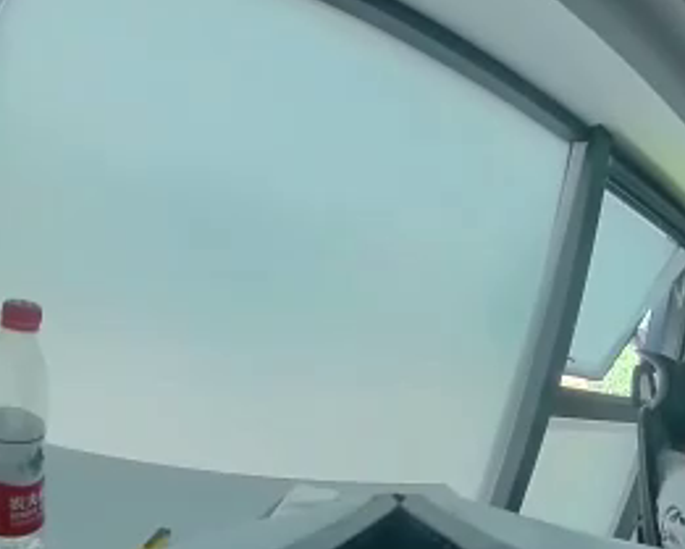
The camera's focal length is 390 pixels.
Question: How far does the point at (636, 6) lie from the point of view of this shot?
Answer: Approx. 78.2 centimeters

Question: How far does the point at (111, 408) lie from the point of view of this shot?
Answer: Approx. 79.0 centimeters

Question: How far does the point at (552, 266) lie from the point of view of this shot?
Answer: Approx. 114.2 centimeters

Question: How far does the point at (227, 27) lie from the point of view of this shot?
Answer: Approx. 83.9 centimeters

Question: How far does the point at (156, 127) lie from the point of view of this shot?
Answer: Approx. 80.5 centimeters

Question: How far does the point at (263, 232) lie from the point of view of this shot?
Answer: Approx. 88.8 centimeters

